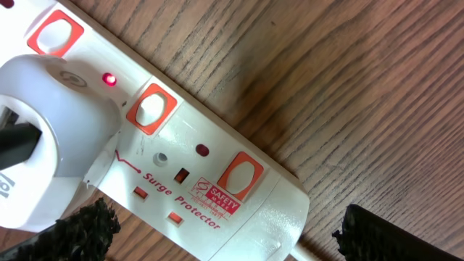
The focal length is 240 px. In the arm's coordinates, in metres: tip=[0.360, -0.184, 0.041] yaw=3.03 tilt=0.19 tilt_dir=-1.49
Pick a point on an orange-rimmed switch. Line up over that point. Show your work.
Orange-rimmed switch: at (241, 176)
Spot straight below the gripper: (231, 188)
Offset right in the picture: about 0.004 m
Offset up in the picture: about 0.006 m
Picture right, in the arm's axes = (cos(yaw), sin(yaw)) = (cos(3.03), sin(3.03)) = (-0.994, 0.111)
Picture up, in the arm's axes = (-sin(yaw), cos(yaw)) = (-0.111, -0.994)
Move = offset right * picture right + offset up * picture up = 0.004 * (-0.994, 0.111) + 0.006 * (-0.111, -0.994) = (-0.005, -0.006) m
New position = tip + move = (0.360, -0.184) + (-0.005, -0.006) = (0.355, -0.190) m
Distance to move = sqrt((-0.005)^2 + (-0.006)^2) = 0.008 m
Lined up already (within 0.02 m)? 0.008 < 0.02, so yes
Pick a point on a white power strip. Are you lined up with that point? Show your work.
White power strip: at (191, 177)
Spot straight below the gripper: (231, 188)
Offset right in the picture: about -0.021 m
Offset up in the picture: about 0.005 m
Picture right, in the arm's axes = (cos(yaw), sin(yaw)) = (cos(3.03), sin(3.03)) = (-0.994, 0.111)
Picture up, in the arm's axes = (-sin(yaw), cos(yaw)) = (-0.111, -0.994)
Move = offset right * picture right + offset up * picture up = -0.021 * (-0.994, 0.111) + 0.005 * (-0.111, -0.994) = (0.020, -0.007) m
New position = tip + move = (0.360, -0.184) + (0.020, -0.007) = (0.380, -0.191) m
Distance to move = sqrt(0.020^2 + (-0.007)^2) = 0.021 m
Lined up (within 0.02 m)? 0.021 >= 0.02, so no
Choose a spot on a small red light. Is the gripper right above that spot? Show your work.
Small red light: at (109, 78)
Spot straight below the gripper: (231, 188)
Offset right in the picture: about -0.058 m
Offset up in the picture: about 0.053 m
Picture right, in the arm's axes = (cos(yaw), sin(yaw)) = (cos(3.03), sin(3.03)) = (-0.994, 0.111)
Picture up, in the arm's axes = (-sin(yaw), cos(yaw)) = (-0.111, -0.994)
Move = offset right * picture right + offset up * picture up = -0.058 * (-0.994, 0.111) + 0.053 * (-0.111, -0.994) = (0.052, -0.059) m
New position = tip + move = (0.360, -0.184) + (0.052, -0.059) = (0.412, -0.243) m
Distance to move = sqrt(0.052^2 + (-0.059)^2) = 0.079 m
Lined up (within 0.02 m)? 0.079 >= 0.02, so no
